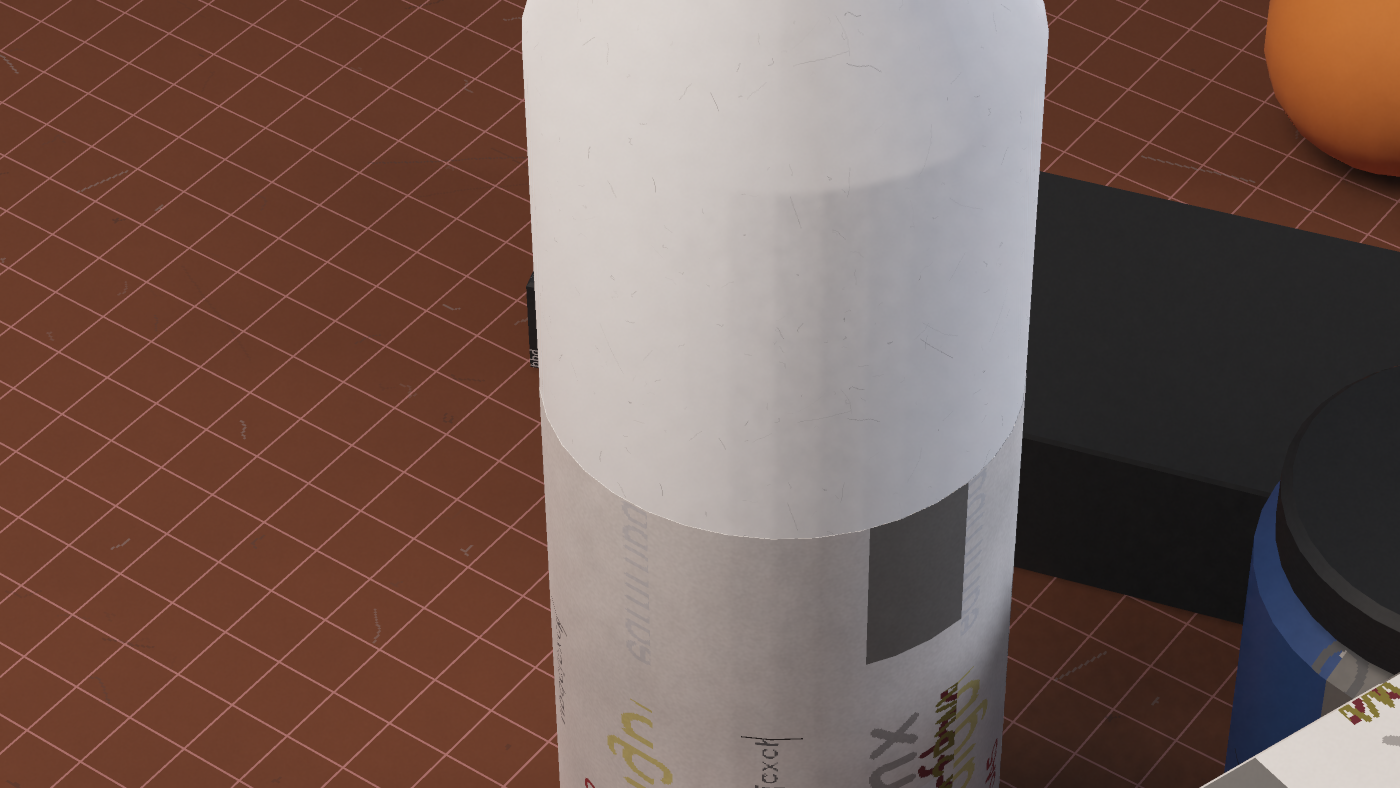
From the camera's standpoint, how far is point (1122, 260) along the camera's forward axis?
87.6cm

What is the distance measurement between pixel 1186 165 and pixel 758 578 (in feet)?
1.127

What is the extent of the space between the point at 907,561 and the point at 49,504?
0.288 metres

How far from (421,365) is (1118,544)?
18.0 centimetres

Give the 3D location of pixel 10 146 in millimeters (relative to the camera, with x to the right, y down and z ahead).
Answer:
(-179, -64, 978)

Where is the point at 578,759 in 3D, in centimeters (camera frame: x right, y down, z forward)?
(-2.3, 7.0, 72.4)

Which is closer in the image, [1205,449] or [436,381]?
[1205,449]

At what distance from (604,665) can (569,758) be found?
43mm

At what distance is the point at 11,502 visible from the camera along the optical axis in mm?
881

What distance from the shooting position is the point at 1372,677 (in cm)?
69.1

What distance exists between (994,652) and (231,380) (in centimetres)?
27.0

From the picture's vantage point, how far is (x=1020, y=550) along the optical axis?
0.857 m

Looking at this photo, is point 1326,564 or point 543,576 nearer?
point 1326,564

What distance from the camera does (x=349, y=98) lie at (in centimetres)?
99.2

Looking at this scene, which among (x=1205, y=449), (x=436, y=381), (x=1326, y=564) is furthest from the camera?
(x=436, y=381)

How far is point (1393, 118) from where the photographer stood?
0.927 metres

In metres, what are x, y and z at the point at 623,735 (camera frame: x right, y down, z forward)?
(-0.014, 0.063, 0.701)

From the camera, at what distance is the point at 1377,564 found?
27.14 inches

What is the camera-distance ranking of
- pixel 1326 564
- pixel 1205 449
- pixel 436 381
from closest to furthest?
pixel 1326 564
pixel 1205 449
pixel 436 381

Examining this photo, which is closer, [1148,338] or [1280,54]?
[1148,338]

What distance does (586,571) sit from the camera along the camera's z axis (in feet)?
2.236

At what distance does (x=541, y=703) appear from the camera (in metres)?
0.833

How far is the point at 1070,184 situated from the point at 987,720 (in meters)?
0.214
